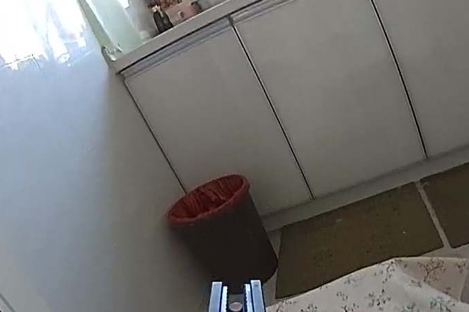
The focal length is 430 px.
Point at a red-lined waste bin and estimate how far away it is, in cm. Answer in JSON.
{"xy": [215, 217], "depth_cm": 115.2}
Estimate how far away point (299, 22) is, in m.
1.141
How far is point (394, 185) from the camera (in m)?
1.341
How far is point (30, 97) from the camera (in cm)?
88.6
